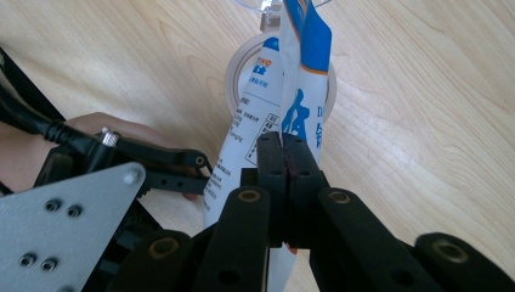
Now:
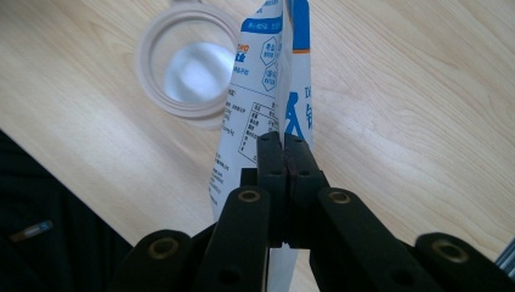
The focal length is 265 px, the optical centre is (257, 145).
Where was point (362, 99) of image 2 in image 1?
[413, 131]
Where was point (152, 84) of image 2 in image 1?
hidden
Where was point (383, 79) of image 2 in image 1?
[435, 114]
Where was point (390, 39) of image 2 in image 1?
[448, 76]
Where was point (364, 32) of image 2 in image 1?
[425, 65]
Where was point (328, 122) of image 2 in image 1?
[377, 149]
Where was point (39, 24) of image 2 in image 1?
[108, 16]
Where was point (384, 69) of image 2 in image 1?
[438, 105]
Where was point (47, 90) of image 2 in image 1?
[109, 83]
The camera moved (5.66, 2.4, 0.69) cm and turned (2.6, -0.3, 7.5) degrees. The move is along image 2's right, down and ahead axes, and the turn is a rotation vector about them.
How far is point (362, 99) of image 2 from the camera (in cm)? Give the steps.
Same point in image 1: (413, 131)
Lens distortion: small
Without the rotation = (413, 131) rotated by (-2.6, 0.3, -7.5) degrees = (412, 123)
Shift in x = 412 - 362 = 50 px
Pixels from centre = 412 - 257 = 155 px
Depth = (focal length * move right - pixels from centre * move ahead) / shift = (265 * 5.66 - 155 * 0.69) / 50 = (1499.9 - 106.95) / 50 = 1392.95 / 50 = 27.9 cm
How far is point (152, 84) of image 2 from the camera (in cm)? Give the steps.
Same point in image 1: hidden, so can't triangulate
Estimated depth: about 17.8 cm
